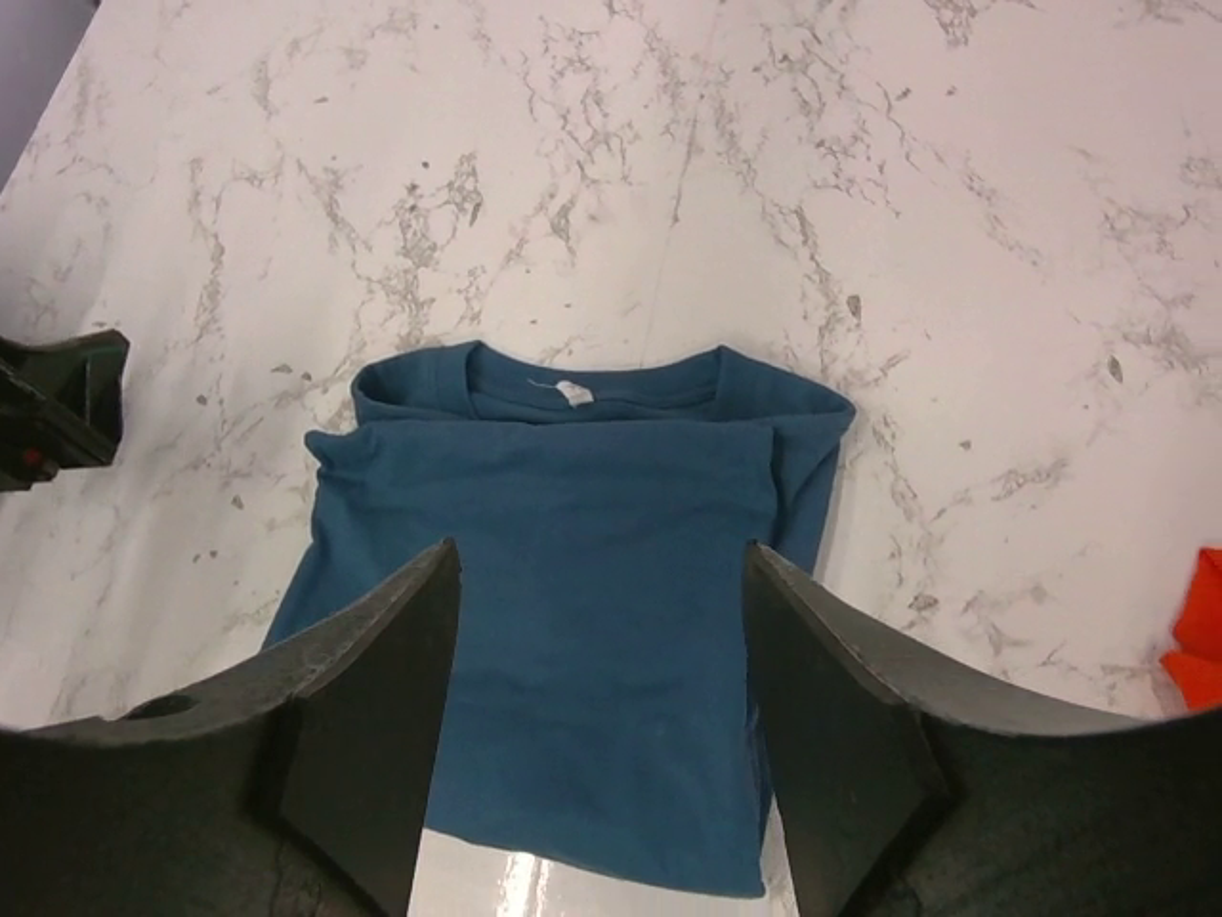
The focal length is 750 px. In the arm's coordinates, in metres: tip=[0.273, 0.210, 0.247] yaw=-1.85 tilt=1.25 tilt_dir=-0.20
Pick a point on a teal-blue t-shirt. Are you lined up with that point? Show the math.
Teal-blue t-shirt: pixel (573, 478)
Spot straight below the gripper: (717, 666)
Gap right in the image ≈ -0.069 m
Gap up in the image ≈ 0.099 m
Image right, in the arm's axes = (cos(yaw), sin(yaw)) = (cos(-1.85), sin(-1.85)) = (-0.276, -0.961)
Image up, in the arm's axes = (-sin(yaw), cos(yaw)) = (0.961, -0.276)
Move = gap right * image right + gap up * image up = -0.069 * (-0.276, -0.961) + 0.099 * (0.961, -0.276) = (0.114, 0.039) m
New position = tip + move = (0.273, 0.210) + (0.114, 0.039) = (0.387, 0.249) m
Distance to move = sqrt(0.114^2 + 0.039^2) = 0.120 m
Lined up (within 0.02 m)? 0.120 >= 0.02, so no
